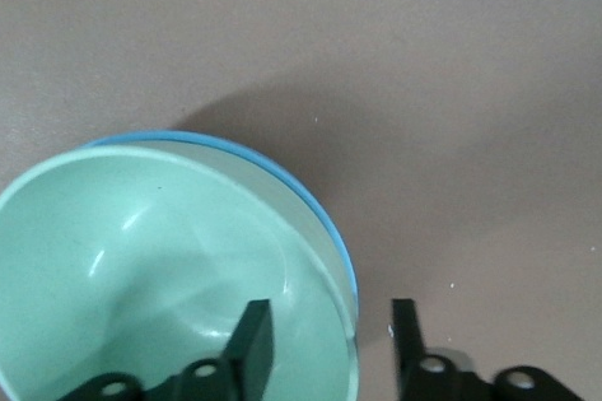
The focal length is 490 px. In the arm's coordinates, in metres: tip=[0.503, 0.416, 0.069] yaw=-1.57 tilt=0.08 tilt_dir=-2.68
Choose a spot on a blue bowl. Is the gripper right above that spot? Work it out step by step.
Blue bowl: pixel (293, 182)
Where the gripper would land: (333, 251)
Offset right in the picture ≈ -0.013 m
Offset up in the picture ≈ 0.044 m
Picture right, in the arm's axes = (cos(yaw), sin(yaw)) = (cos(-1.57), sin(-1.57)) = (0.001, -1.000)
Picture up, in the arm's axes = (-sin(yaw), cos(yaw)) = (1.000, 0.001)
Move = offset right * picture right + offset up * picture up = -0.013 * (0.001, -1.000) + 0.044 * (1.000, 0.001) = (0.044, 0.013) m
Target = tip + move = (0.503, 0.416) + (0.044, 0.013) = (0.547, 0.429) m
Distance to move = sqrt(0.044^2 + 0.013^2) = 0.046 m
Lined up (within 0.02 m)? 0.046 >= 0.02, so no
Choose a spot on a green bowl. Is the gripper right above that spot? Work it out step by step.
Green bowl: pixel (145, 273)
Where the gripper would land: (333, 251)
Offset right in the picture ≈ -0.079 m
Offset up in the picture ≈ -0.002 m
Picture right, in the arm's axes = (cos(yaw), sin(yaw)) = (cos(-1.57), sin(-1.57)) = (0.001, -1.000)
Picture up, in the arm's axes = (-sin(yaw), cos(yaw)) = (1.000, 0.001)
Move = offset right * picture right + offset up * picture up = -0.079 * (0.001, -1.000) + (-0.002) * (1.000, 0.001) = (-0.002, 0.079) m
Target = tip + move = (0.503, 0.416) + (-0.002, 0.079) = (0.501, 0.495) m
Distance to move = sqrt((-0.002)^2 + 0.079^2) = 0.079 m
Lined up (within 0.02 m)? 0.079 >= 0.02, so no
